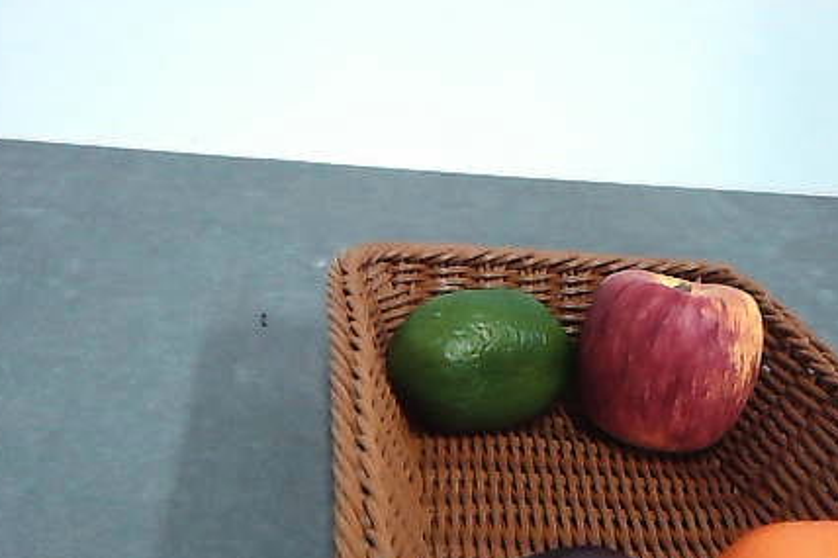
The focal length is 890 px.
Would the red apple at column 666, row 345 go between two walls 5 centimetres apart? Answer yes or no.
No.

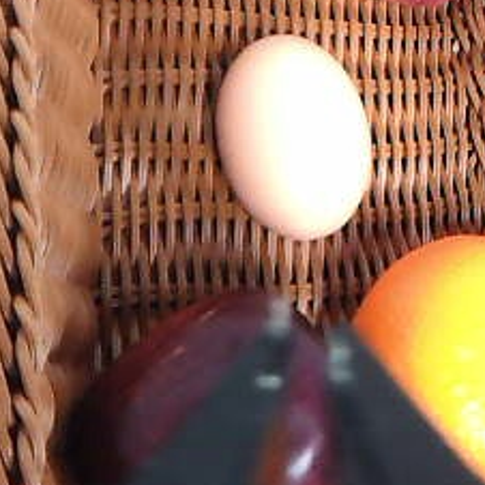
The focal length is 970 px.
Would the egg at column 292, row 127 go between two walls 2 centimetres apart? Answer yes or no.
No.

